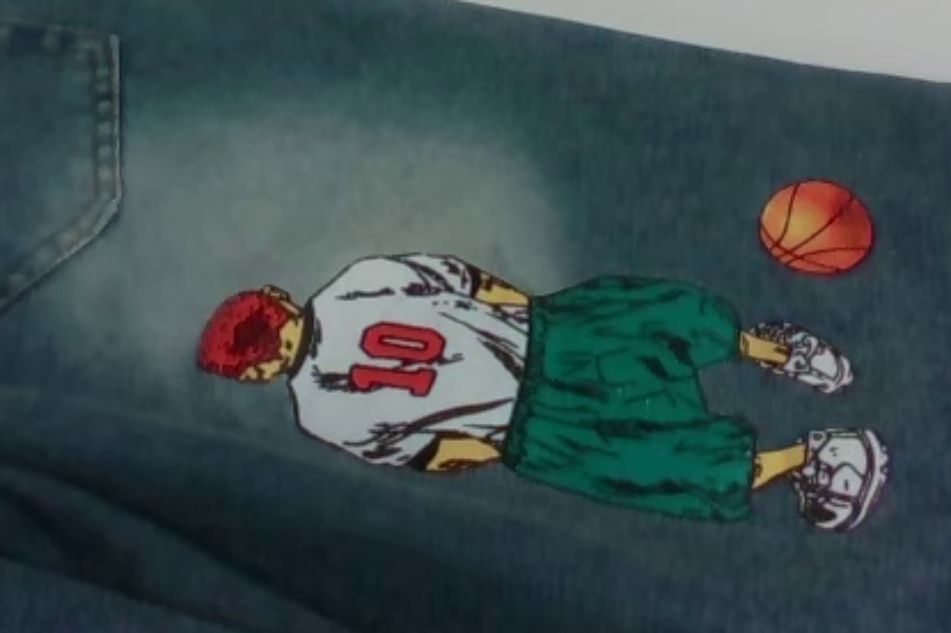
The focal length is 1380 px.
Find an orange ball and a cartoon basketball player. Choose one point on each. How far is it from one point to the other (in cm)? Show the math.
Orange ball: at (816, 225), depth ≈ 34.9 cm
Cartoon basketball player: at (537, 384), depth ≈ 33.4 cm
Gap in the image plane ≈ 8.0 cm
Depth gap = 34.9 - 33.4 = 1.5 cm
Distance = √(gap in the image plane² + depth gap²) = √(8.0² + 1.5²) = 8.1 cm
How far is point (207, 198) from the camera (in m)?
0.380
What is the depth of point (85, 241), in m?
0.375
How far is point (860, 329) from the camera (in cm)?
33.1
